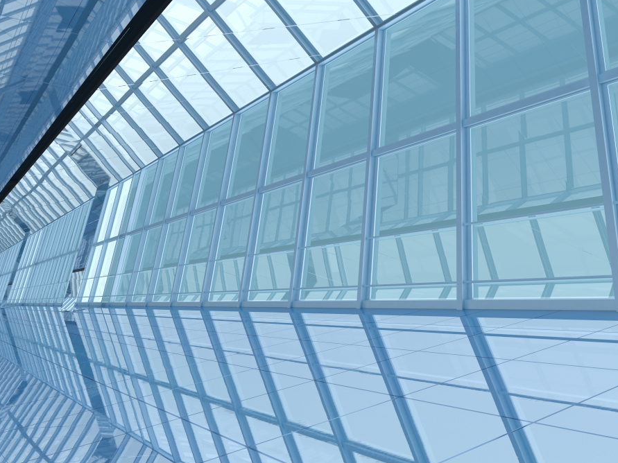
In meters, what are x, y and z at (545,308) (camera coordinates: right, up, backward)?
(2.41, -0.74, -6.50)

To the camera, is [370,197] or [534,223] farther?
[534,223]

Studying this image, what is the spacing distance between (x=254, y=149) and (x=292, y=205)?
14.4 feet

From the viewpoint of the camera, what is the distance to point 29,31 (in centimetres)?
653

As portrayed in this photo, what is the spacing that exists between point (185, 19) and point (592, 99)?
4613 millimetres

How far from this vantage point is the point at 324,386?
4513 mm

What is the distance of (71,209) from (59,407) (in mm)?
28290

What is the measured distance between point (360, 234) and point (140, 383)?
38.4 meters

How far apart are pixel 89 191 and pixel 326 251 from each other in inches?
761

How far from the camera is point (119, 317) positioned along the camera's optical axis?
14.3 meters

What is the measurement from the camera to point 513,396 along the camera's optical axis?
3.60m

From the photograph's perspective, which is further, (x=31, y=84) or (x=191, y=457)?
(x=31, y=84)

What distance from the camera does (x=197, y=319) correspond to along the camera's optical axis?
11029mm

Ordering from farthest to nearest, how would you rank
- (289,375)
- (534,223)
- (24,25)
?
(534,223)
(24,25)
(289,375)

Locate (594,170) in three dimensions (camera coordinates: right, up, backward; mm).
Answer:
(26808, 5626, -56109)

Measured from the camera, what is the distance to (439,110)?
168ft

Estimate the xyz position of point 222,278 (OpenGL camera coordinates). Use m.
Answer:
(-4.71, -2.40, -34.35)

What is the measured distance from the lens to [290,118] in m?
42.0

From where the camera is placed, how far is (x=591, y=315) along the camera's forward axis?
580cm

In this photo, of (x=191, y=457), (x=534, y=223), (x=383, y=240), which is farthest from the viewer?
(x=534, y=223)

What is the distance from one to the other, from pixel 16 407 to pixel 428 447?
3751mm

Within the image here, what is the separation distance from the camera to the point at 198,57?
8.45 metres

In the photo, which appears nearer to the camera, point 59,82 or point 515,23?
point 59,82
